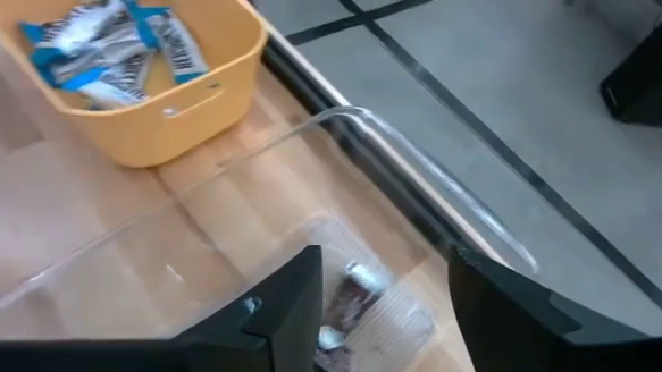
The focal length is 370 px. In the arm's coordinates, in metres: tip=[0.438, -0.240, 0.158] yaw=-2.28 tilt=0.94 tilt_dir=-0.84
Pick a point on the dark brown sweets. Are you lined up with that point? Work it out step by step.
Dark brown sweets: pixel (345, 312)
Going straight down, the gripper lands at: (337, 354)
Gap right in the image ≈ 0.006 m
Gap up in the image ≈ 0.029 m
Image right, in the arm's axes = (cos(yaw), sin(yaw)) = (cos(-2.28), sin(-2.28)) = (-0.651, -0.759)
Image up, in the arm's axes = (-sin(yaw), cos(yaw)) = (0.759, -0.651)
Move = gap right × image right + gap up × image up = 0.006 × (-0.651, -0.759) + 0.029 × (0.759, -0.651) = (0.018, -0.023) m
Goal = tip + move = (0.438, -0.240) + (0.018, -0.023) = (0.456, -0.263) m
Length of the move = √(0.018² + (-0.023)²) = 0.029 m
Lined up (within 0.02 m)? 0.029 ≥ 0.02, so no
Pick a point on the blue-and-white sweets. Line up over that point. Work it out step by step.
Blue-and-white sweets: pixel (107, 51)
Going straight down, the gripper lands at: (337, 354)
Gap right in the image ≈ -0.196 m
Gap up in the image ≈ 0.216 m
Image right, in the arm's axes = (cos(yaw), sin(yaw)) = (cos(-2.28), sin(-2.28)) = (-0.651, -0.759)
Image up, in the arm's axes = (-sin(yaw), cos(yaw)) = (0.759, -0.651)
Move = gap right × image right + gap up × image up = -0.196 × (-0.651, -0.759) + 0.216 × (0.759, -0.651) = (0.292, 0.008) m
Goal = tip + move = (0.438, -0.240) + (0.292, 0.008) = (0.730, -0.232) m
Length of the move = √(0.292² + 0.008²) = 0.292 m
Lined up already (within 0.02 m)? 0.292 ≥ 0.02, so no
